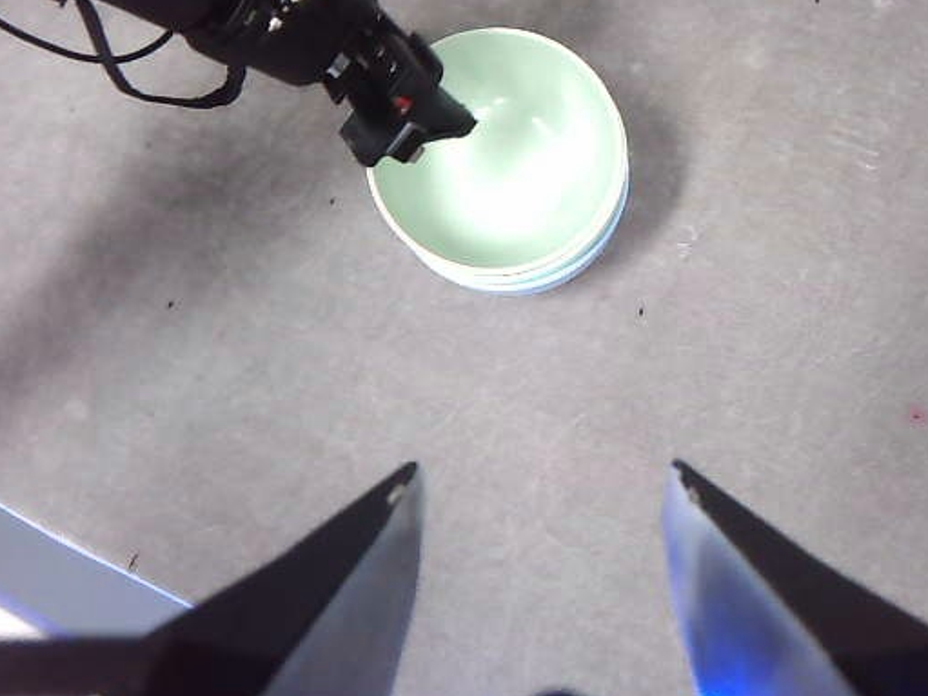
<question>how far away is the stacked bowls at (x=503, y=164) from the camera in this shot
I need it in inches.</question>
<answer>19.8in</answer>
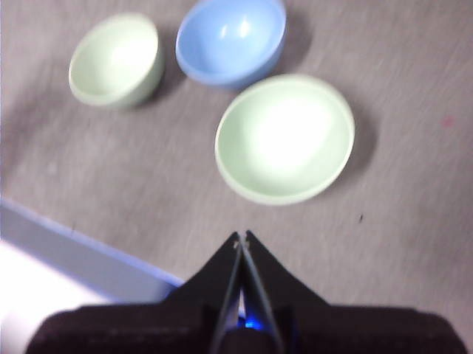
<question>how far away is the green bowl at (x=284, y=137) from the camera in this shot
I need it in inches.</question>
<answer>15.1in</answer>
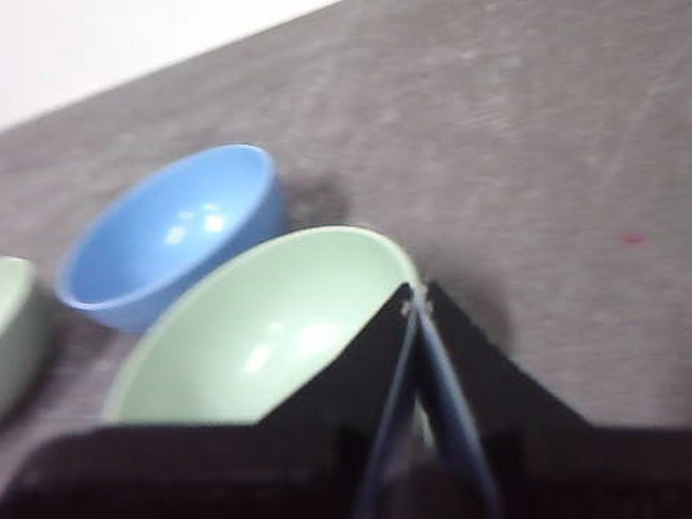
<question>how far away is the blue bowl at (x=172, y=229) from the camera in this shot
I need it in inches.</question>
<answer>17.4in</answer>
